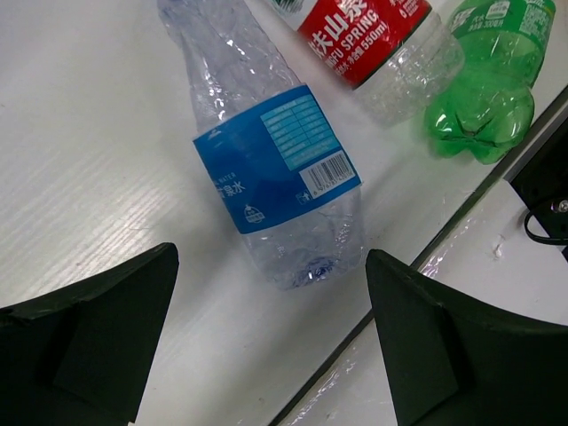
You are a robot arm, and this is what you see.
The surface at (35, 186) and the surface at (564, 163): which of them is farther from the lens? the surface at (564, 163)
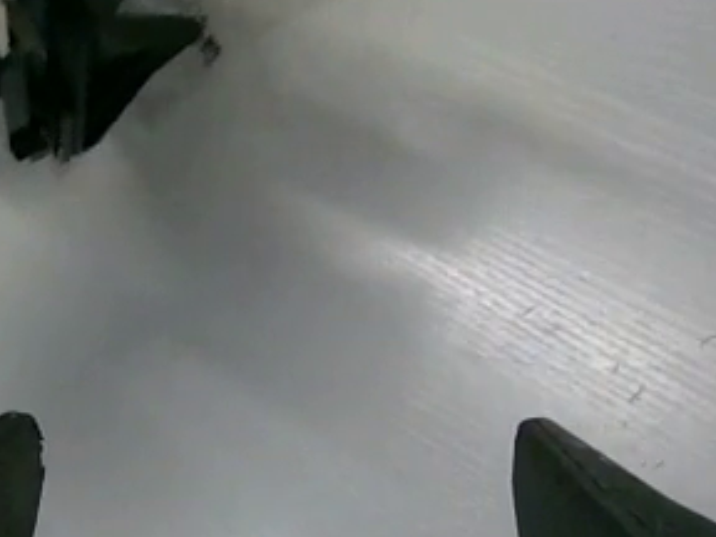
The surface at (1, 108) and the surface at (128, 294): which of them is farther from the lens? the surface at (128, 294)
